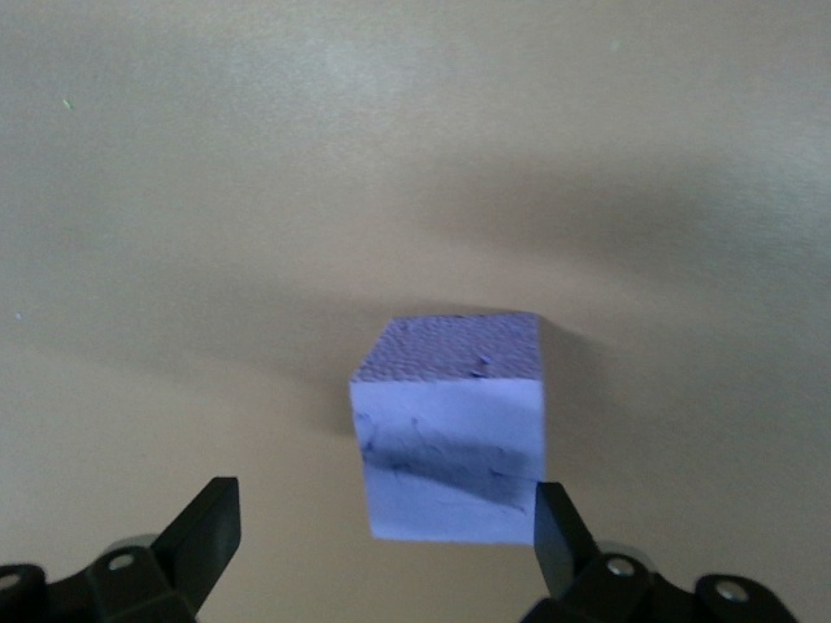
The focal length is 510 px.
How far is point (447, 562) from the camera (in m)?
0.248
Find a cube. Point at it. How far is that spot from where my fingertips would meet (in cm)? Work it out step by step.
Where the fingertips would meet: pixel (388, 507), depth ≈ 16.4 cm
Cube: pixel (448, 403), depth ≈ 15.5 cm
Forward = object depth - fingertip depth = 15.5 - 16.4 = -0.9 cm
Right of the fingertips ≈ 1.9 cm
Down from the fingertips ≈ -3.6 cm
Straight-line distance = √(forward² + right² + down²) = √((-0.9)² + 1.9² + (-3.6)²) = 4.2 cm
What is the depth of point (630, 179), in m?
0.179
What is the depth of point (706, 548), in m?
0.222
